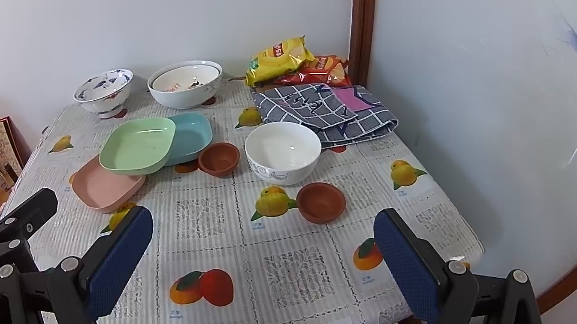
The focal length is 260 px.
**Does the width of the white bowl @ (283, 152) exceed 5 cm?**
Yes.

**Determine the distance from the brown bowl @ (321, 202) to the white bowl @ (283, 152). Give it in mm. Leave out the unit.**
124

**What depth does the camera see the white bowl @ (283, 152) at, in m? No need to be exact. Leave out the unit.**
0.47

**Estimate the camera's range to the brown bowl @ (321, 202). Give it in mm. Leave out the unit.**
381

